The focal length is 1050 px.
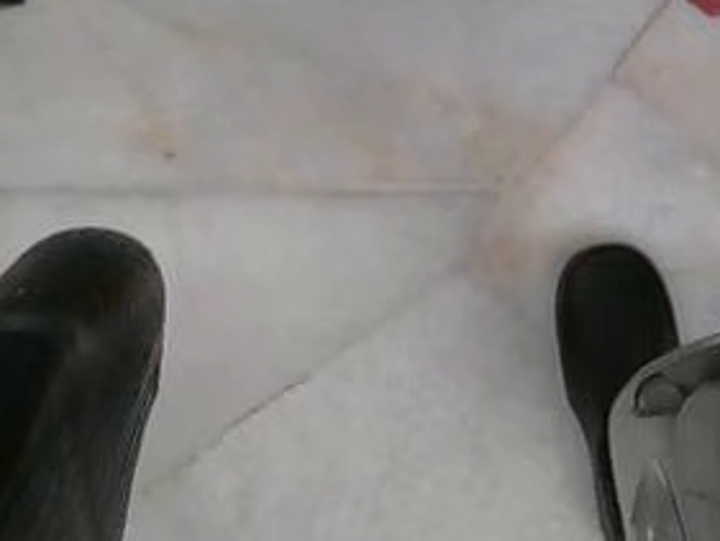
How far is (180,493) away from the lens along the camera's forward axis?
68.2 cm

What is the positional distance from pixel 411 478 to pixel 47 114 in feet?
1.08

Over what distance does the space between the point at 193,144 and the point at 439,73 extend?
16.3cm

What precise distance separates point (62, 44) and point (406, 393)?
31.4 cm

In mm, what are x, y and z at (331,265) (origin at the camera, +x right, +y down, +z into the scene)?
(-16, -4, 659)

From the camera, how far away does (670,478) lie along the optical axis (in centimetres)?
34.0

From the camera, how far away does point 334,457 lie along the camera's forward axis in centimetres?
66.8

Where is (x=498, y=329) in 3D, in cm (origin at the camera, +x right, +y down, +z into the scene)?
(8.7, 3.5, 64.9)

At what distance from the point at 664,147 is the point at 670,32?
7.1cm

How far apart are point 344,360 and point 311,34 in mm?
206

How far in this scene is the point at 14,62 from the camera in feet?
2.21

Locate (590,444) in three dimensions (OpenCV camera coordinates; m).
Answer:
(0.139, 0.103, 0.629)

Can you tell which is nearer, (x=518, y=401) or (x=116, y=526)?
(x=116, y=526)

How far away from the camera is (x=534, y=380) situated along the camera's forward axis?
0.65 meters

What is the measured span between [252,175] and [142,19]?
0.406 feet

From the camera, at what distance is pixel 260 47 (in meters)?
0.65

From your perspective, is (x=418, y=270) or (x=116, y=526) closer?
(x=116, y=526)

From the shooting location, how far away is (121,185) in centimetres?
67.3

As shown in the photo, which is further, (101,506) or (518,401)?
(518,401)

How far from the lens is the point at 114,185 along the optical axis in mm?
673

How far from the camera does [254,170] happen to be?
661mm
